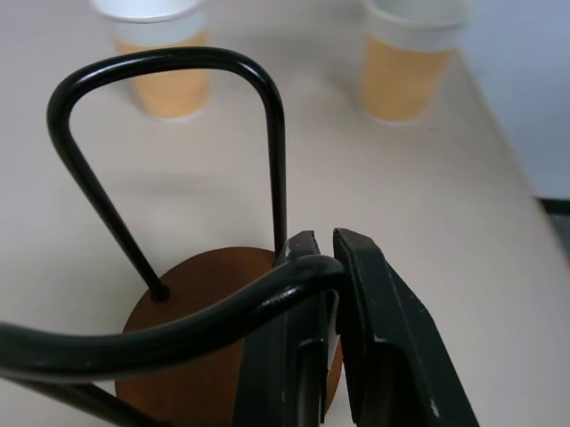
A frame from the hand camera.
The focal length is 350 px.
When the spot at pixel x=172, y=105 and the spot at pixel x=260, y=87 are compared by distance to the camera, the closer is the spot at pixel x=260, y=87.
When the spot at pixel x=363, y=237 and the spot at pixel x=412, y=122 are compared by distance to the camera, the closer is the spot at pixel x=363, y=237.
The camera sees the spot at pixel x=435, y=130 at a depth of 29.0 cm.
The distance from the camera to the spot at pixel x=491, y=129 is 29.3 cm.
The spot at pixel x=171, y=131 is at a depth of 28.0 cm.
